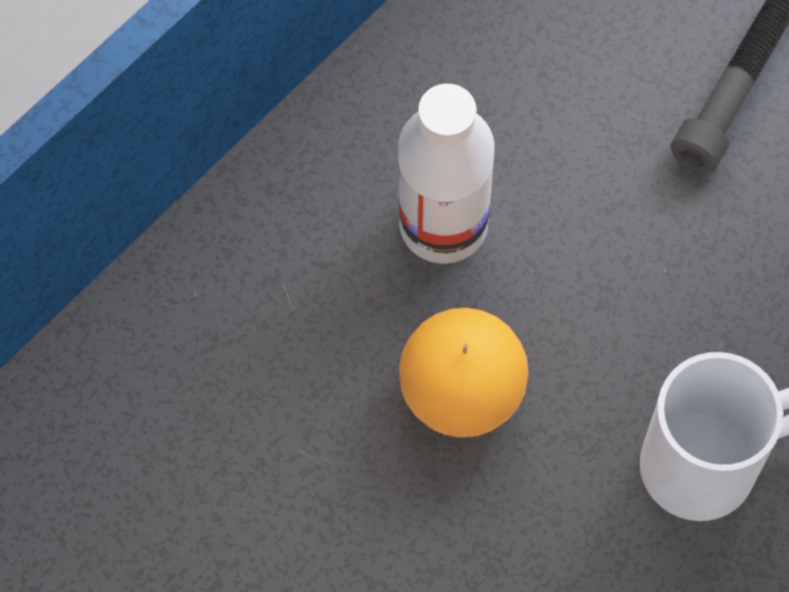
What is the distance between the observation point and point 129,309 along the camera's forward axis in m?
1.210

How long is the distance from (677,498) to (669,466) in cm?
3.9

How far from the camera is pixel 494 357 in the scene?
1129 millimetres

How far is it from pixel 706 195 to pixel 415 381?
0.227 meters

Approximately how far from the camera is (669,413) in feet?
3.815

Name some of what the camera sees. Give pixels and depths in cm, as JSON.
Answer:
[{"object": "bottle", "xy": [445, 177], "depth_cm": 111.9}]

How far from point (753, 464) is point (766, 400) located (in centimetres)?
4.4

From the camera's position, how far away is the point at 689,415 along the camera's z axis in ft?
3.865

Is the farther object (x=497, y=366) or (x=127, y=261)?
(x=127, y=261)

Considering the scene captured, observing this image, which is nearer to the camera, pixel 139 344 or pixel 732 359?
pixel 732 359

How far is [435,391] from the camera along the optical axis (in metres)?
1.128

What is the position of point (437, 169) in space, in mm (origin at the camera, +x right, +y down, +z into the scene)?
(23, -68, 1115)

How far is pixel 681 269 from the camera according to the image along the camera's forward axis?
121.6cm

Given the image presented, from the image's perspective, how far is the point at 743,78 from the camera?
1.236 m

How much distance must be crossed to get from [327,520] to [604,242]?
0.234 metres

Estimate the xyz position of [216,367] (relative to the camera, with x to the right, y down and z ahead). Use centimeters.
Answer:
(-10.3, 4.1, 119.6)

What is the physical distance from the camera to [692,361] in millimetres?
1094
